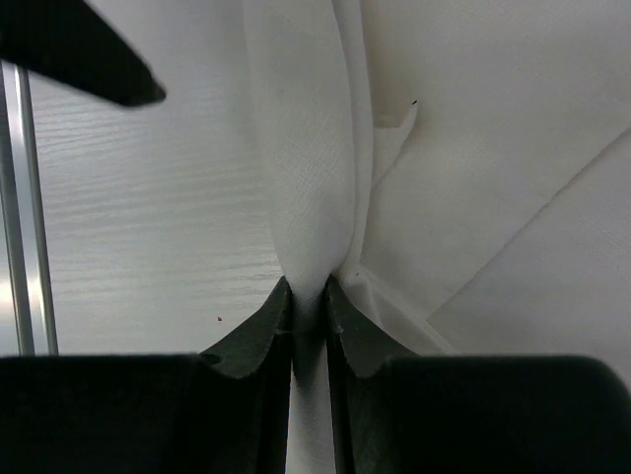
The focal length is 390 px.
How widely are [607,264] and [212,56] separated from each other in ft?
0.555

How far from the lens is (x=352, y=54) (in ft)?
0.459

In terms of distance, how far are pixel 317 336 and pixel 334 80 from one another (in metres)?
0.093

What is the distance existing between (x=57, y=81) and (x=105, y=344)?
0.157 m

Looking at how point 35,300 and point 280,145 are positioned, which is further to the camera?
point 35,300

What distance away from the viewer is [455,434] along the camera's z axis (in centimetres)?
3.0

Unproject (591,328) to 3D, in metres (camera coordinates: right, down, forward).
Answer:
(0.098, 0.032, 0.134)

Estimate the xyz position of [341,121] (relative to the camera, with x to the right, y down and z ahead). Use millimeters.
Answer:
(10, -41, 137)

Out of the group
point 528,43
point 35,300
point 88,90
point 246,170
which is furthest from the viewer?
point 35,300

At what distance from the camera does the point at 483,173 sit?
13.8cm

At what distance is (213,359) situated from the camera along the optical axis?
0.258 ft

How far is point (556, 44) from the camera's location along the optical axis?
0.425ft

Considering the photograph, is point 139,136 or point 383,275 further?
point 139,136

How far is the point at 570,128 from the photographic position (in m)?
0.130

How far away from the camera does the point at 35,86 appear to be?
183mm

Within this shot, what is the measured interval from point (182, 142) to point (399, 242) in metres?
0.101

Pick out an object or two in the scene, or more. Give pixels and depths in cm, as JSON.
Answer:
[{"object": "napkin", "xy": [306, 149], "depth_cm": 13.5}]

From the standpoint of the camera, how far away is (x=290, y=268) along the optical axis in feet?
0.452
